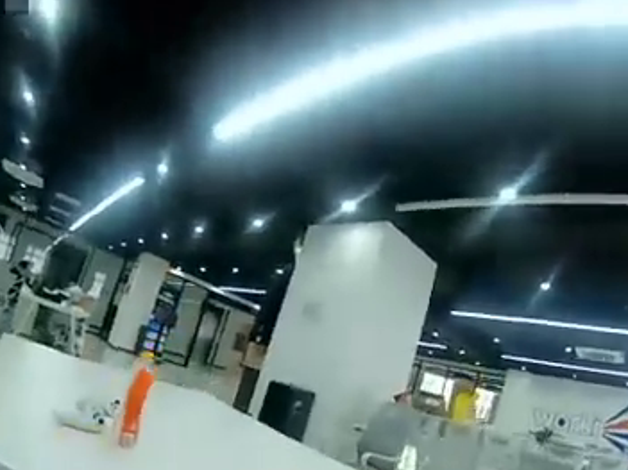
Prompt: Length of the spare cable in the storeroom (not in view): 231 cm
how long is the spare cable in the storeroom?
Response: The spare cable is 231 cm long.

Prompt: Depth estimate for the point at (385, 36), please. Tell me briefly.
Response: Looks like 6.8 feet.

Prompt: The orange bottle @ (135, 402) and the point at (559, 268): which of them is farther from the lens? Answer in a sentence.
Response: The point at (559, 268) is the farther one.

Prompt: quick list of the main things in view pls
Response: table, bottle, pillar, ceiling lights, chairs, wall sign

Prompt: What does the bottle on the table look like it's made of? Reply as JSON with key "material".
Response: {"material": "plastic"}

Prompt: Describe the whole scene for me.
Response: A tilted, blurry view of a large indoor space with a dark ceiling and bright strip and spot lights. A pale table in the foreground holds an orange bottle and a small whitish item, with a big white pillar behind it. Further back there are chairs, someone or something in yellow, and a wall with lettering on it.

